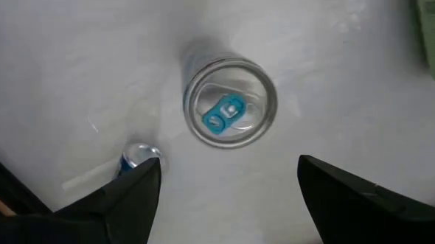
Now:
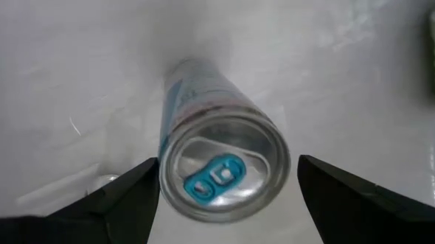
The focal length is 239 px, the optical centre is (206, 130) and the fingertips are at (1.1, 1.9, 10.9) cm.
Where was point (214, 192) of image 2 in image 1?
[225, 124]
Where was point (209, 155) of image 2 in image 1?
[219, 96]
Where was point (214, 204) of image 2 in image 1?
[225, 134]
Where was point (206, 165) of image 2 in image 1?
[217, 103]
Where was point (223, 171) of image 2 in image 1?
[230, 107]
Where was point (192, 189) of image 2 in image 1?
[209, 123]
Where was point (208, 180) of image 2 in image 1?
[219, 115]
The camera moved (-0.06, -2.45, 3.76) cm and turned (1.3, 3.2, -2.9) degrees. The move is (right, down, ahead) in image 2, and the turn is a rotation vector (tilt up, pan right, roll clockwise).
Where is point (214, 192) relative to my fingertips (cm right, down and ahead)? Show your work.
Same point in image 1: (225, 124)
Lens distortion: small
Corrected for the turn = (225, 124) rotated by (-1.3, -3.2, 2.9) degrees = (212, 130)
Shift in y = 130 − 192 = -62 px
Pixels from centre = 130 − 130 = 0 px
Depth = (focal length × move down − pixels from centre × move ahead) / shift = (239 × (-2.45) − 0 × 3.76) / (-62) = (-585.55 − 0) / (-62) = -585.55 / (-62) = 9.4 cm
Right of the camera = (x − centre x) × depth / focal length = (214 − 206) × 9.4 / 239 = 0.3 cm
Down from the camera = (y − centre y) × depth / focal length = (192 − 130) × 9.4 / 239 = 2.4 cm
Offset = (right, down, depth) − fingertips = (0.3, 2.4, 9.4) − (1.1, 1.9, 10.9) = (-0.8, 0.5, -1.5) cm
Would the fingertips close on that exact spot? yes
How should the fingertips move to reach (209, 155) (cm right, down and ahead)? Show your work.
Same point in image 1: (219, 96)
Lens distortion: small
Corrected for the turn = (219, 96) rotated by (-1.3, -3.2, 2.9) degrees = (207, 102)
Shift in y = 102 − 155 = -53 px
Pixels from centre = 102 − 130 = -28 px
Depth = (focal length × move down − pixels from centre × move ahead) / shift = (239 × (-2.45) − (-28) × 3.76) / (-53) = (-585.55 − (-105.28)) / (-53) = -480.27 / (-53) = 9.1 cm
Right of the camera = (x − centre x) × depth / focal length = (209 − 206) × 9.1 / 239 = 0.1 cm
Down from the camera = (y − centre y) × depth / focal length = (155 − 130) × 9.1 / 239 = 1.0 cm
Offset = (right, down, depth) − fingertips = (0.1, 1.0, 9.1) − (1.1, 1.9, 10.9) = (-1.0, -0.9, -1.8) cm
Would the fingertips close on that exact spot? maybe
